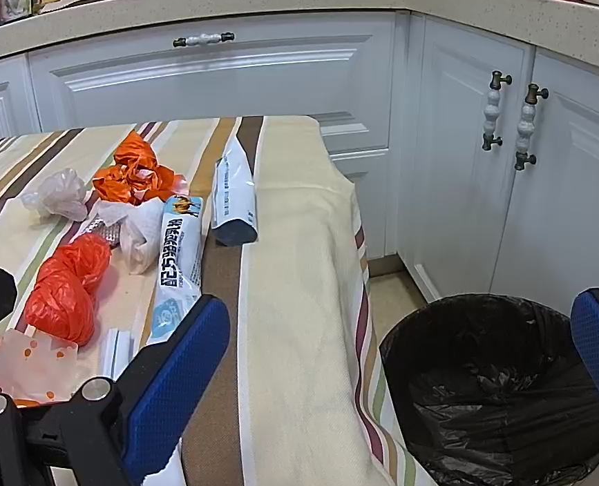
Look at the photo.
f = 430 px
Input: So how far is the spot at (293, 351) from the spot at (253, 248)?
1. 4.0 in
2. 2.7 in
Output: 1
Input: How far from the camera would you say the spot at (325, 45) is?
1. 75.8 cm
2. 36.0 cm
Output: 1
